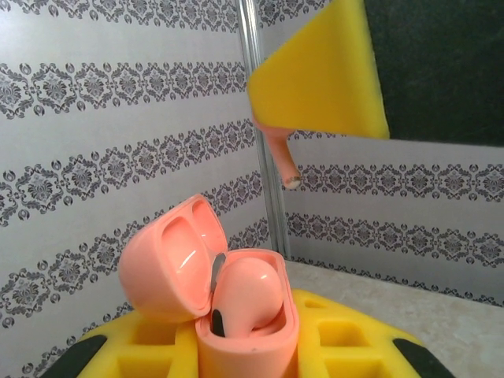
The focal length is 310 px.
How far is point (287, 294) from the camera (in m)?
0.07
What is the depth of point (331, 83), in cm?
7.5
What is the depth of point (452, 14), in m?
0.06
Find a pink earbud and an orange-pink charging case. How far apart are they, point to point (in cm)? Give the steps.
Pink earbud: at (247, 301), depth: about 6.1 cm
Orange-pink charging case: at (167, 260), depth: about 5.5 cm
Gap in the image plane: about 1.7 cm
Depth gap = 6.1 - 5.5 = 0.6 cm
Total distance = sqrt(gap in the image plane^2 + depth gap^2) = sqrt(1.7^2 + 0.6^2) = 1.8 cm
